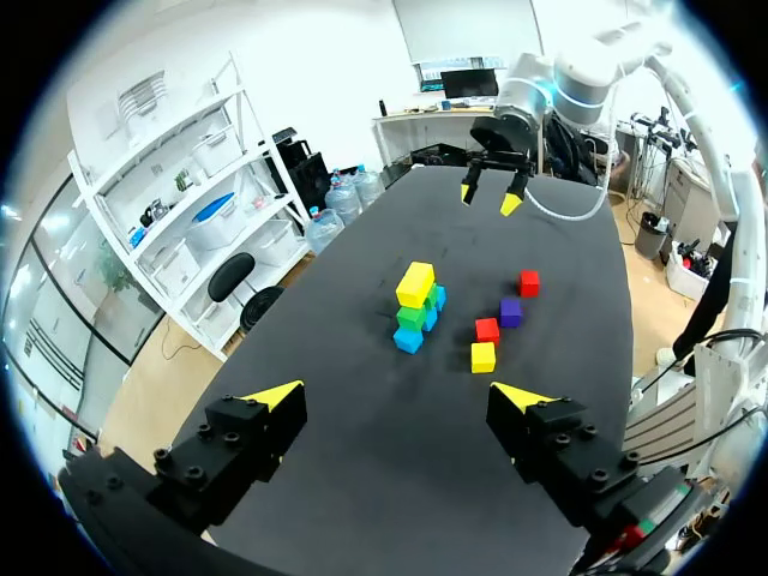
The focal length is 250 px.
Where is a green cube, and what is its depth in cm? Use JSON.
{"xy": [412, 318], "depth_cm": 33.6}
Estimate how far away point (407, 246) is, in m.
0.54
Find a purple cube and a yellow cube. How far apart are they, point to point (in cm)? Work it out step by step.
Purple cube: at (510, 317), depth: about 33.5 cm
Yellow cube: at (412, 291), depth: about 32.8 cm
Gap across the image: about 14.8 cm
Depth gap = 33.5 - 32.8 = 0.7 cm
Straight-line distance = sqrt(gap across the image^2 + depth gap^2) = sqrt(14.8^2 + 0.7^2) = 14.8 cm
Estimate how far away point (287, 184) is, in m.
1.50
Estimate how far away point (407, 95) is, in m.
2.63
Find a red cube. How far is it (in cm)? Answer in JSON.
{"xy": [486, 327], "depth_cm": 33.2}
